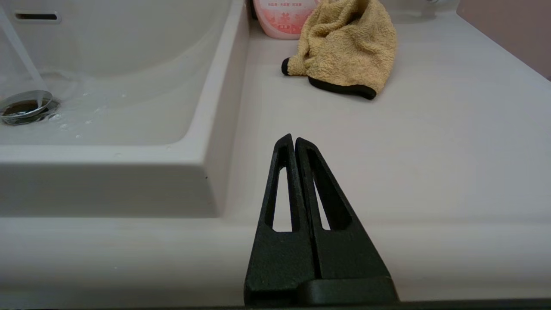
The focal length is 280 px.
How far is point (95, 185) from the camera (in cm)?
17.5
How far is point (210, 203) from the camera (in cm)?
18.9
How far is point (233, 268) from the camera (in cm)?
17.4
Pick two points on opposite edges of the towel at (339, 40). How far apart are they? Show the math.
Real size ~ 12.2 cm
Edge pixels: (303, 26), (393, 61)
Apparent size = sqrt((393 - 303)**2 + (61 - 26)**2) = 97 px
